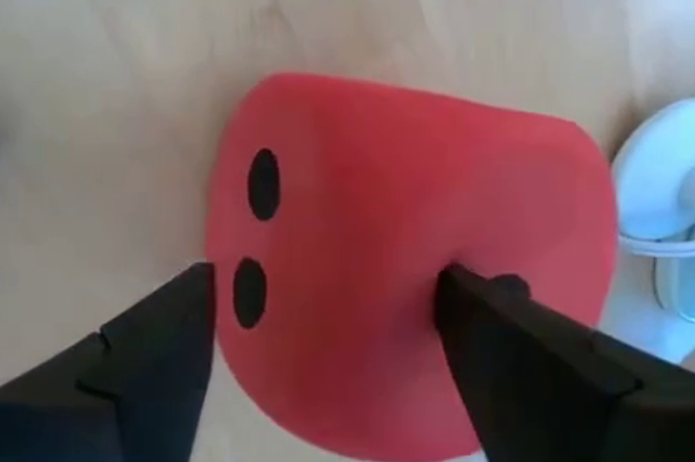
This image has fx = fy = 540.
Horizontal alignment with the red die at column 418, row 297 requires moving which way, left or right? right
